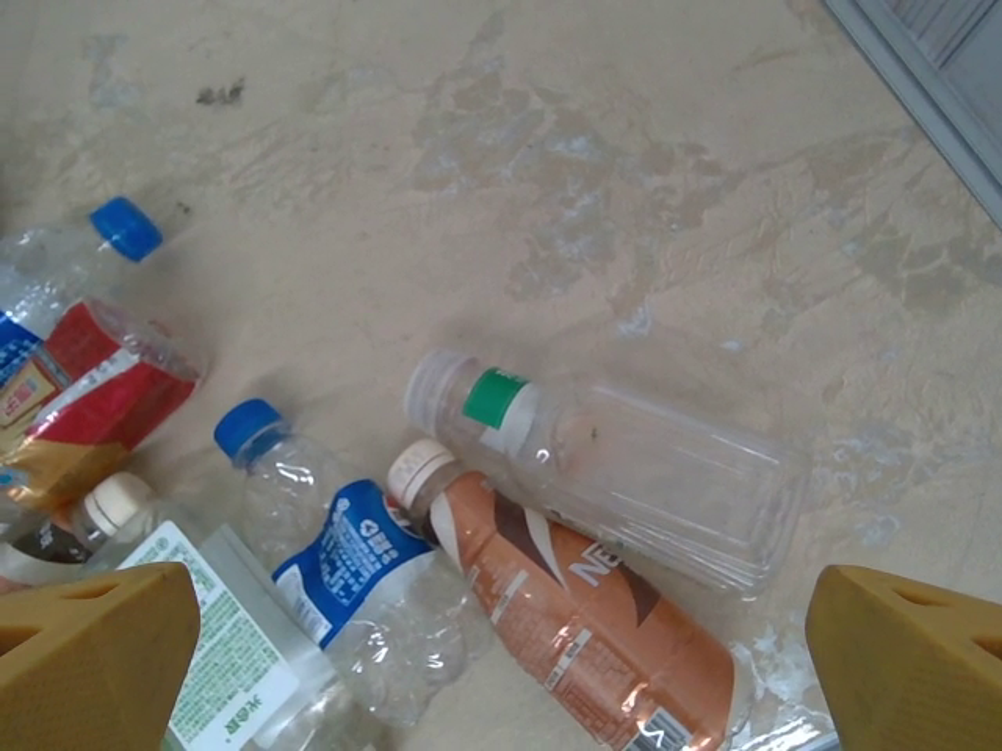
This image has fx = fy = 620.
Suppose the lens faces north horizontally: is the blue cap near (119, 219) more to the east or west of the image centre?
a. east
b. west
b. west

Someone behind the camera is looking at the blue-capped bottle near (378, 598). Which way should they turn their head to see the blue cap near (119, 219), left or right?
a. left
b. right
a. left

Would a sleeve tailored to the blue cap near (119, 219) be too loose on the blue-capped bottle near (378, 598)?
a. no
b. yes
a. no

